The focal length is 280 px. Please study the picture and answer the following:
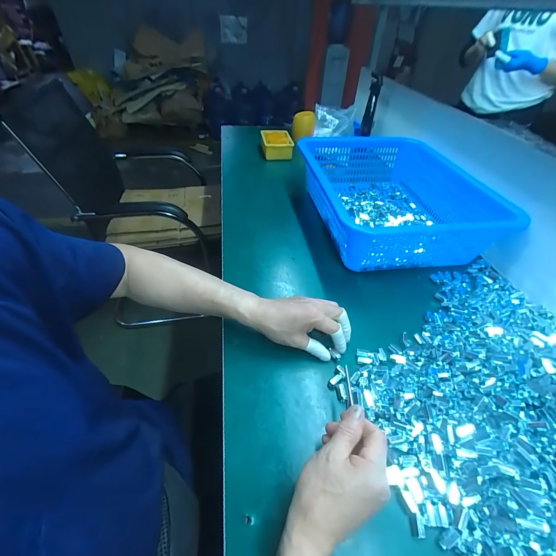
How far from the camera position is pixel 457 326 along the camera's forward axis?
0.461m

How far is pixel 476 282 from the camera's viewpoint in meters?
0.573

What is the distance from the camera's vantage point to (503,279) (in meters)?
0.583

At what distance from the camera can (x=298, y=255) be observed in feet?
2.062

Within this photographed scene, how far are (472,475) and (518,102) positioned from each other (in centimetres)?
160.0

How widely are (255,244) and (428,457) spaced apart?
51.4 centimetres

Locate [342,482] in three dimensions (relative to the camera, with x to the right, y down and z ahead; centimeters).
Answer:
(5.9, 18.5, 25.5)

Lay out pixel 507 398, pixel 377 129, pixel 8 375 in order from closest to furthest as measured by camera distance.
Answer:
1. pixel 8 375
2. pixel 507 398
3. pixel 377 129

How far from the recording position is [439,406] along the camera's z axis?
1.186 ft

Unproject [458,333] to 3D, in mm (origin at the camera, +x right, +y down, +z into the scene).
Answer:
(287, 88, 448)

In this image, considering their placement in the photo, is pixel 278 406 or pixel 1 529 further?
pixel 278 406

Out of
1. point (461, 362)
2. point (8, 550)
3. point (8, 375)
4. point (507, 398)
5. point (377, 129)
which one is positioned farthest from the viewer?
point (377, 129)

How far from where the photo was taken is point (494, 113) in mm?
1309

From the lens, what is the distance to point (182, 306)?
0.425m

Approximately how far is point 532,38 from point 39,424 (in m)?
1.832

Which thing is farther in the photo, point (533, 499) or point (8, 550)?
point (533, 499)

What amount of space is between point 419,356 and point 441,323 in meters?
0.085

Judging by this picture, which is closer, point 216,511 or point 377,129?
point 216,511

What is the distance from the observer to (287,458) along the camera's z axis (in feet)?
1.092

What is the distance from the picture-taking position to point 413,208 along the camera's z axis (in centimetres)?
76.7

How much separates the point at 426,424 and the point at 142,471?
33.9 cm

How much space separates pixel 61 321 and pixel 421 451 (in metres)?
0.416

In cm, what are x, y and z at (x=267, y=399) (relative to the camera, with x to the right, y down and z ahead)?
(-1.4, 16.3, 38.0)
